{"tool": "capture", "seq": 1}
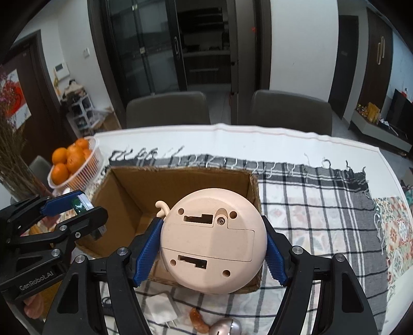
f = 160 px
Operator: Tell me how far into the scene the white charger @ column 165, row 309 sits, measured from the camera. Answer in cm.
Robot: 19.1 cm
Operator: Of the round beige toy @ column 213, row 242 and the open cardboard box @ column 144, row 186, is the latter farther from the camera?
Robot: Yes
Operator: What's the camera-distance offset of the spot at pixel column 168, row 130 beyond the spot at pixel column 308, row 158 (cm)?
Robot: 14.8 cm
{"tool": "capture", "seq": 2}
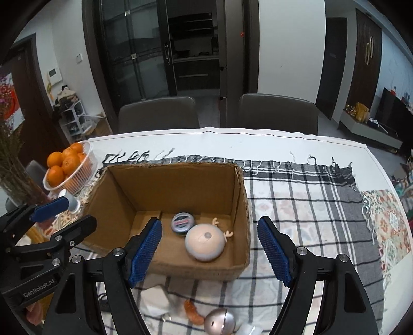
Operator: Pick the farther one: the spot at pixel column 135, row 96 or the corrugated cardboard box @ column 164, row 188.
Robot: The spot at pixel column 135, row 96
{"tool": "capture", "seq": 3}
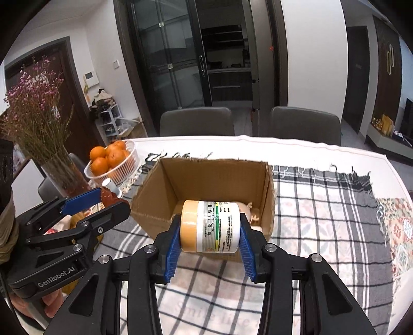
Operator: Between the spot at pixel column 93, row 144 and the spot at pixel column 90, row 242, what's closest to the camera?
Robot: The spot at pixel column 90, row 242
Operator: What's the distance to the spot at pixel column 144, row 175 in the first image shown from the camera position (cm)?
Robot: 23.2 cm
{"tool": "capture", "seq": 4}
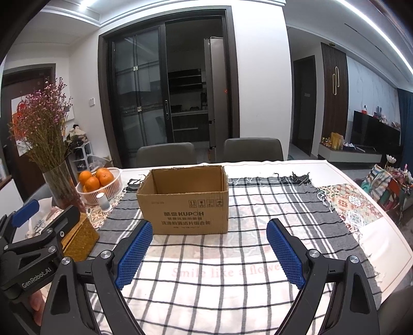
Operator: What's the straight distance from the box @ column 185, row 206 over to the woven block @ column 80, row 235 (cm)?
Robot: 33.6 cm
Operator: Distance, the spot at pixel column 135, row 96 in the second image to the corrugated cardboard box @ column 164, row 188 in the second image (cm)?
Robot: 155.6 cm
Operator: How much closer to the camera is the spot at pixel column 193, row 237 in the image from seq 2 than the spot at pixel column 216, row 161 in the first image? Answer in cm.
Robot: 16.8 cm
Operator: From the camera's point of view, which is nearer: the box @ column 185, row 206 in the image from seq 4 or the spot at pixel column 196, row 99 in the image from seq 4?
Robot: The box @ column 185, row 206 in the image from seq 4
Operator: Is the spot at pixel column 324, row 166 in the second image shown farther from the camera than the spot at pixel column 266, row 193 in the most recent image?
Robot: No
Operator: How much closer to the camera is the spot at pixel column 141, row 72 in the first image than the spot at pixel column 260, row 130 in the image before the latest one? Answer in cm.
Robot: 49.4 cm
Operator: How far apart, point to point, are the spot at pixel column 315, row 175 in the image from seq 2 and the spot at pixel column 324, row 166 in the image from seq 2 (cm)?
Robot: 6.8 cm
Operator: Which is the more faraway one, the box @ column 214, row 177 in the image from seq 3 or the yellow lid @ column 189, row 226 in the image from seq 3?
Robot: The box
